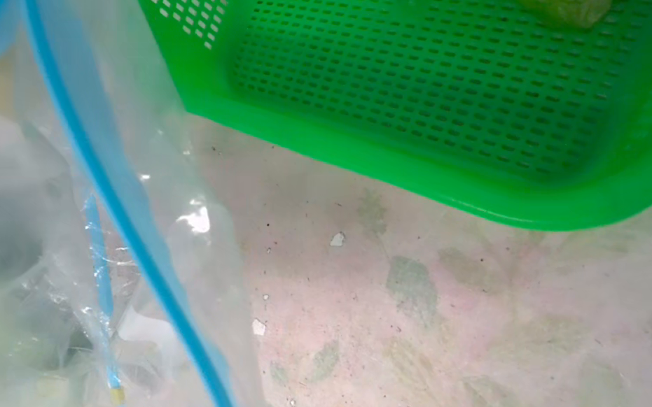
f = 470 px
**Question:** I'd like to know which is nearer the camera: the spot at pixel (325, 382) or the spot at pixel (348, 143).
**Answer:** Should be the spot at pixel (348, 143).

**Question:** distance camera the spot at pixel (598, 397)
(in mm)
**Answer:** 286 mm.

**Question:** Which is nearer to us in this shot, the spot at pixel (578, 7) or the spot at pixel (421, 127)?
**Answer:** It looks like the spot at pixel (578, 7) is nearer.

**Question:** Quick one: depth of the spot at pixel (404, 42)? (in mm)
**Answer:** Approximately 378 mm.

